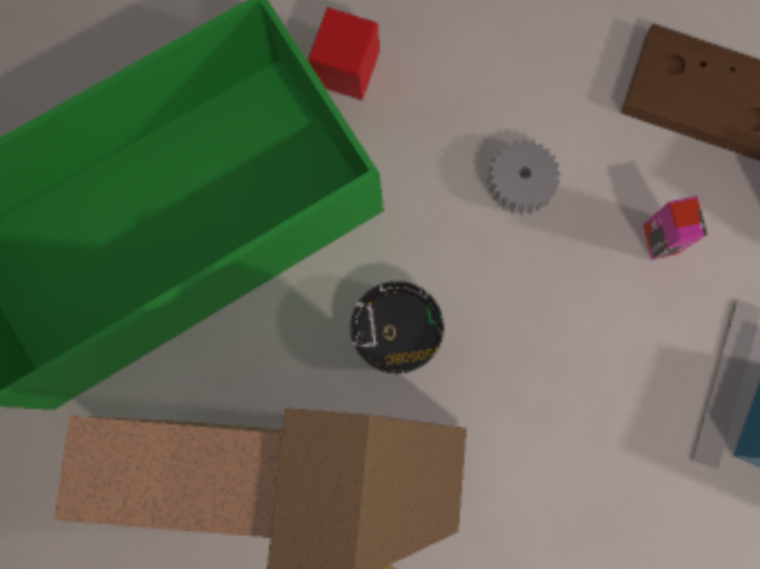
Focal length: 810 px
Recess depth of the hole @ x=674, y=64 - 5 millimeters
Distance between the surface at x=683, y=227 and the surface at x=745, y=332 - 91 millimeters
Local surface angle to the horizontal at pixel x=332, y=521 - 15°
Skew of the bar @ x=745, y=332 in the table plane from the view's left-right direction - 71°
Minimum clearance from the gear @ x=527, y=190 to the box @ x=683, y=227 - 60 millimeters
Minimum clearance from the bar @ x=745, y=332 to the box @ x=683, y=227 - 47 millimeters
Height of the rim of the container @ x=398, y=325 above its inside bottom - 18 millimeters
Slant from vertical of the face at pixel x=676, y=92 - 90°
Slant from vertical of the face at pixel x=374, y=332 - 90°
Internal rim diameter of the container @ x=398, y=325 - 53 millimeters
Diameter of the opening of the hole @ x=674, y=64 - 14 millimeters
